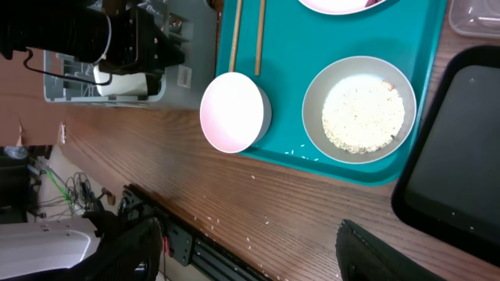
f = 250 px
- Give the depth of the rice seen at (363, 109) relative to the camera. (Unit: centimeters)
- 30.8 centimeters
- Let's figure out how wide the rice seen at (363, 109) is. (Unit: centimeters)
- 9.3 centimeters
